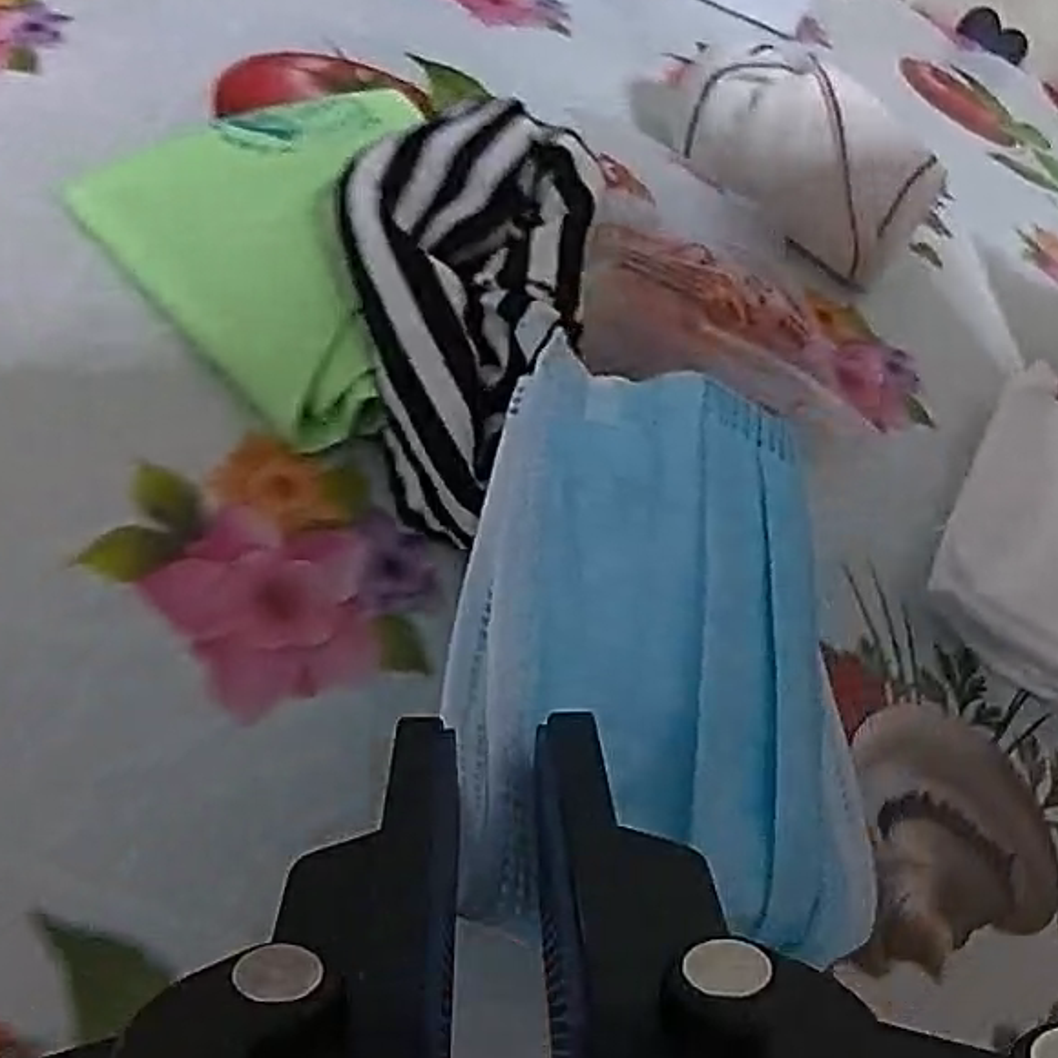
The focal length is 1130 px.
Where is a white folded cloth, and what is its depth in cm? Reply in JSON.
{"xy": [1031, 517], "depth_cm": 24.0}
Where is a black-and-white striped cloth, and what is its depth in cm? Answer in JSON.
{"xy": [473, 300], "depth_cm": 19.0}
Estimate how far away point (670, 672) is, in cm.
13.0
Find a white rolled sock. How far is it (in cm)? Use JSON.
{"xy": [803, 132], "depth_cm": 28.1}
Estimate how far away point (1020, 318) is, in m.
0.348
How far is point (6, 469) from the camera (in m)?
0.175
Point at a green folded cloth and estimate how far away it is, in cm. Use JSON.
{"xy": [236, 236], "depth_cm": 21.9}
